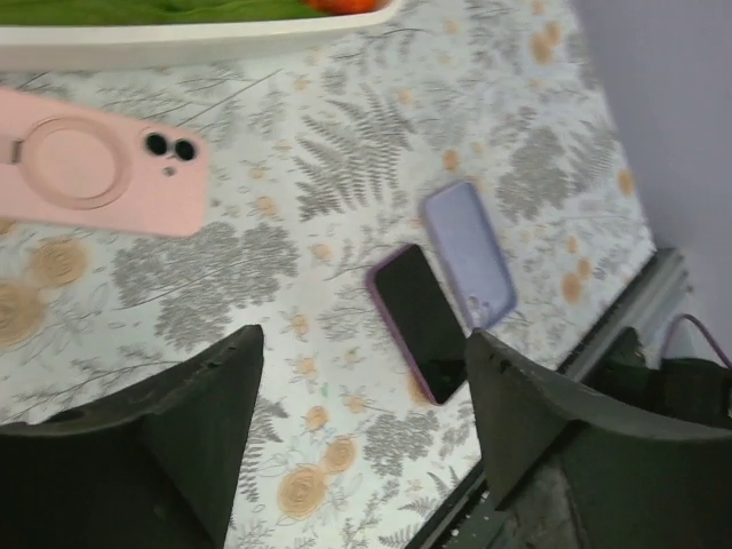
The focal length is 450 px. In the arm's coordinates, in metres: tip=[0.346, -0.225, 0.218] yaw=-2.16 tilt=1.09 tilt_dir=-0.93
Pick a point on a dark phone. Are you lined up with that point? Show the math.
Dark phone: pixel (415, 309)
Spot straight below the gripper: (208, 333)
Error right in the image ≈ 0.183 m
Error up in the image ≈ 0.025 m
Image right, in the arm's axes = (cos(yaw), sin(yaw)) = (cos(-2.16), sin(-2.16)) = (-0.556, -0.831)
Image up, in the arm's axes = (-sin(yaw), cos(yaw)) = (0.831, -0.556)
Move = error right · image right + error up · image up = 0.183 · (-0.556, -0.831) + 0.025 · (0.831, -0.556) = (-0.081, -0.166) m
New position = tip + move = (0.346, -0.225) + (-0.081, -0.166) = (0.265, -0.391) m
Distance to move = √((-0.081)² + (-0.166)²) = 0.185 m
Lined up (within 0.02 m)? 0.185 ≥ 0.02, so no
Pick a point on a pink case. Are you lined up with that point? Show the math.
Pink case: pixel (77, 165)
Spot straight below the gripper: (208, 333)
Error right in the image ≈ -0.088 m
Error up in the image ≈ 0.101 m
Image right, in the arm's axes = (cos(yaw), sin(yaw)) = (cos(-2.16), sin(-2.16)) = (-0.556, -0.831)
Image up, in the arm's axes = (-sin(yaw), cos(yaw)) = (0.831, -0.556)
Move = error right · image right + error up · image up = -0.088 · (-0.556, -0.831) + 0.101 · (0.831, -0.556) = (0.133, 0.017) m
New position = tip + move = (0.346, -0.225) + (0.133, 0.017) = (0.479, -0.208) m
Distance to move = √(0.133² + 0.017²) = 0.134 m
Lined up (within 0.02 m)? 0.134 ≥ 0.02, so no
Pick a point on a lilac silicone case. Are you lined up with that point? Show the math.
Lilac silicone case: pixel (461, 231)
Spot straight below the gripper: (208, 333)
Error right in the image ≈ 0.244 m
Error up in the image ≈ 0.107 m
Image right, in the arm's axes = (cos(yaw), sin(yaw)) = (cos(-2.16), sin(-2.16)) = (-0.556, -0.831)
Image up, in the arm's axes = (-sin(yaw), cos(yaw)) = (0.831, -0.556)
Move = error right · image right + error up · image up = 0.244 · (-0.556, -0.831) + 0.107 · (0.831, -0.556) = (-0.047, -0.262) m
New position = tip + move = (0.346, -0.225) + (-0.047, -0.262) = (0.299, -0.487) m
Distance to move = √((-0.047)² + (-0.262)²) = 0.266 m
Lined up (within 0.02 m)? 0.266 ≥ 0.02, so no
